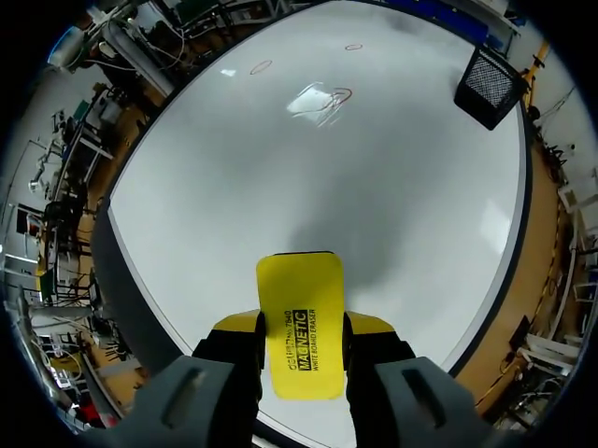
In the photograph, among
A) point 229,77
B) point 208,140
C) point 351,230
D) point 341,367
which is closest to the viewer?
point 341,367

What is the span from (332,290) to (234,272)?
0.113 meters

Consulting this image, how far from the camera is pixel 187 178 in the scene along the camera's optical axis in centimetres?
21.1

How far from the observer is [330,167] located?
7.05 inches

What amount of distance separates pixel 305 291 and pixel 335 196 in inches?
3.96

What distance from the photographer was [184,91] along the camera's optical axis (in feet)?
0.871

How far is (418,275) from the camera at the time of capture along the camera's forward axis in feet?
0.484

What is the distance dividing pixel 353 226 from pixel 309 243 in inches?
1.60

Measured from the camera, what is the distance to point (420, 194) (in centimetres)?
15.9

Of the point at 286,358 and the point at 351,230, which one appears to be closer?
the point at 286,358

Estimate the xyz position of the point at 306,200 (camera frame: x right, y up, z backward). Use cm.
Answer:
(0.2, 2.6, -17.7)

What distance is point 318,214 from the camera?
0.173m

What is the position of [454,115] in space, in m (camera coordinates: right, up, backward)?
(0.193, 0.146, -0.165)

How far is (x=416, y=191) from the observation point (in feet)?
0.526

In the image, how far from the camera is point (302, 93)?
20.5 centimetres

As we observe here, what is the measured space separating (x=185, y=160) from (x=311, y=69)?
0.711 ft

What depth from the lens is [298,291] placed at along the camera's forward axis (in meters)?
0.098

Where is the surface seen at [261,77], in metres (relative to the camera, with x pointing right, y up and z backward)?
(-0.064, 0.225, -0.226)

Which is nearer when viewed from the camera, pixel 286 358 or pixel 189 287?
pixel 286 358

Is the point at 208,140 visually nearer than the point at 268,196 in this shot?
No

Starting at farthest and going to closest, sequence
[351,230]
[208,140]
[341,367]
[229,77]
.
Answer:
[229,77] > [208,140] > [351,230] > [341,367]

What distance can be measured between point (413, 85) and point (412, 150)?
12.1 centimetres

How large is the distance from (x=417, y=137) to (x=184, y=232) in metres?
0.279
